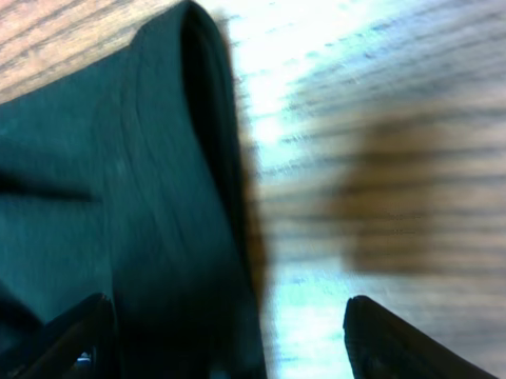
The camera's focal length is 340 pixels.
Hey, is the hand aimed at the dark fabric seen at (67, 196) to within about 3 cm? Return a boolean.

false

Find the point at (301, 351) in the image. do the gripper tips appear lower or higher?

higher

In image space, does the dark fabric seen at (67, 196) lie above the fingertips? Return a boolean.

true

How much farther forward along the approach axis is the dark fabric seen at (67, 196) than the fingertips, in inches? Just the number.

1.8

